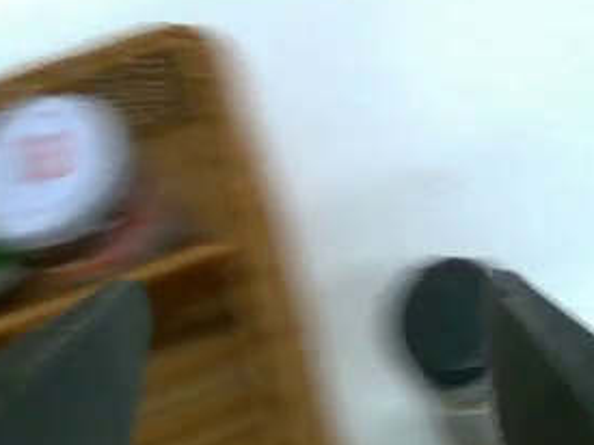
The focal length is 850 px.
Q1. Say which is more distant from the camera: the point at (469, 165) or the point at (424, 335).
A1. The point at (469, 165).

Q2. Depth order question: does the point at (85, 318) come after the point at (348, 145) going away from the camera? (yes/no)
A2. No.

Q3. What's the distance between the point at (383, 39) and the point at (85, 318)?
A3. 34.8 centimetres.

Q4. Compare the point at (497, 247) with the point at (463, 1): which one is closer to the camera?
A4. The point at (497, 247).

Q5. Between the point at (469, 165) and the point at (463, 1), what's the distance?
A5. 10.2 centimetres.

